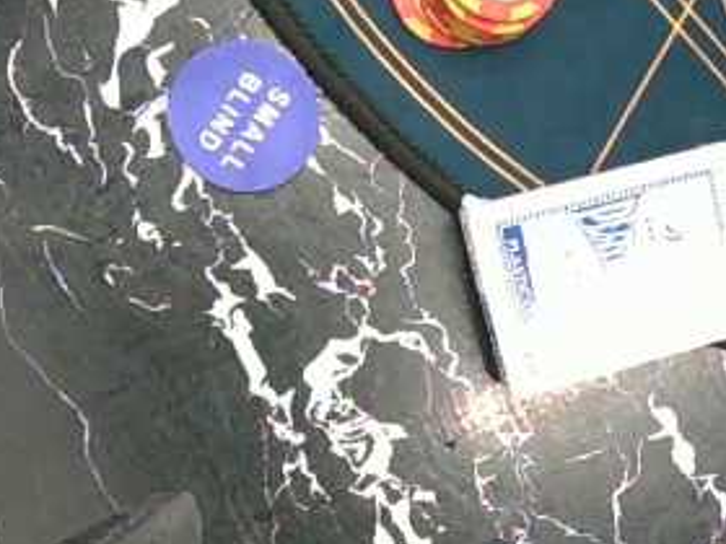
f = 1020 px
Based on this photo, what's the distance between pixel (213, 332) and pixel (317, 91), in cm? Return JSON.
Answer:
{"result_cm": 8.7}
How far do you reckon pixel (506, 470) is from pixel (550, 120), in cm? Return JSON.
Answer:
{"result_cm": 12.4}
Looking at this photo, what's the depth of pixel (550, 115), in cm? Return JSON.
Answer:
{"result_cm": 34.9}
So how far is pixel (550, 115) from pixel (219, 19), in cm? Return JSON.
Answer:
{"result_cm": 11.2}
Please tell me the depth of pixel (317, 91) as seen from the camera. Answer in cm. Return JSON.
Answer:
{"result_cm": 34.8}
